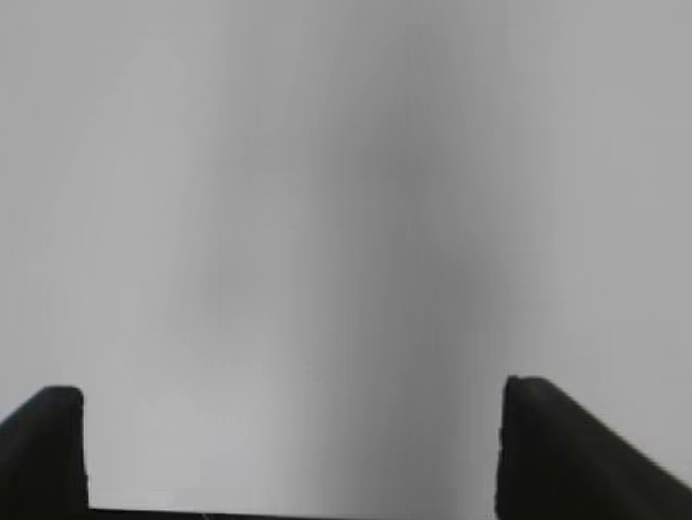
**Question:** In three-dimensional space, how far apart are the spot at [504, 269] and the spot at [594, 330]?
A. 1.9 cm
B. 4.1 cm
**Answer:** B

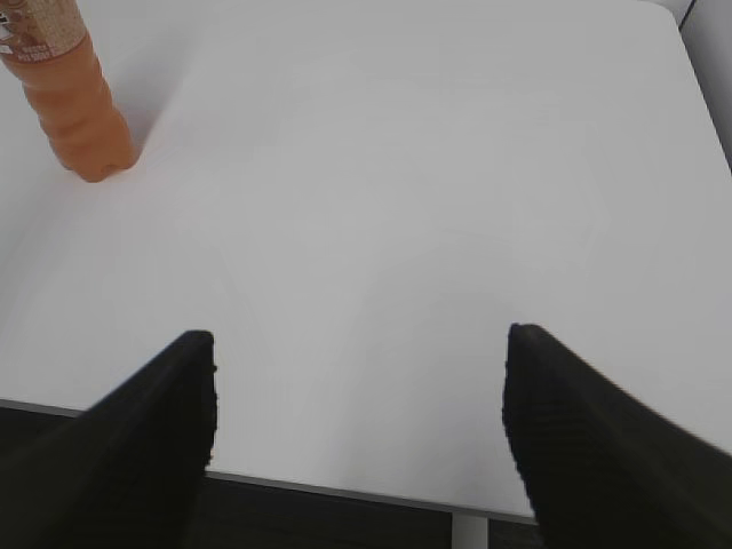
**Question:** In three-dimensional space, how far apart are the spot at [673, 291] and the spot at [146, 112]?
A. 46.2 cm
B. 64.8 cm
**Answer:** A

